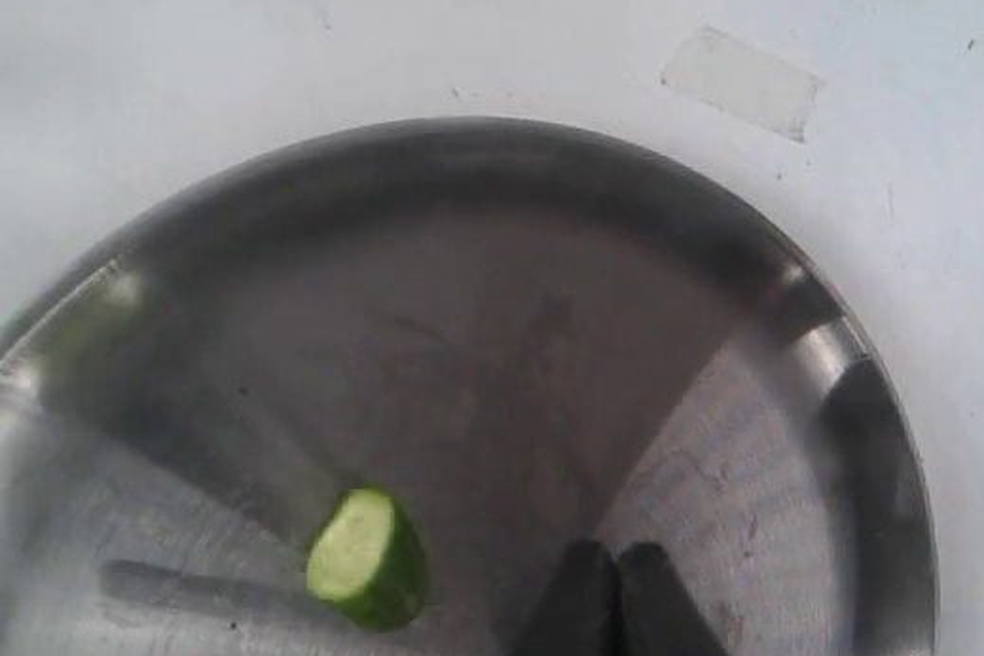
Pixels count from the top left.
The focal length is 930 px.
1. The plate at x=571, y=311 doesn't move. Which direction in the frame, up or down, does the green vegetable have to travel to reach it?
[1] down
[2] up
[2]
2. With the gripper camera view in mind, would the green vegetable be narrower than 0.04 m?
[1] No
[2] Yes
[2]
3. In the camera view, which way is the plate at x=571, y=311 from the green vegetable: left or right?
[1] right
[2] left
[1]
